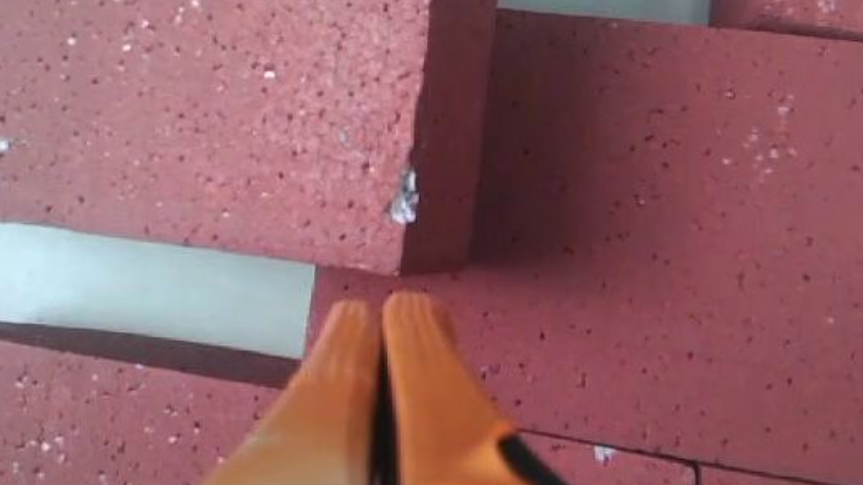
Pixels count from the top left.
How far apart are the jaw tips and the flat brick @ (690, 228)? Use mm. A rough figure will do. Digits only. 139
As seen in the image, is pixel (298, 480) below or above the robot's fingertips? below
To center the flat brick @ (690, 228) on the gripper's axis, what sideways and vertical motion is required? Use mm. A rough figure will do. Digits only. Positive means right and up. 86, -32
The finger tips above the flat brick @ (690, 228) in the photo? no
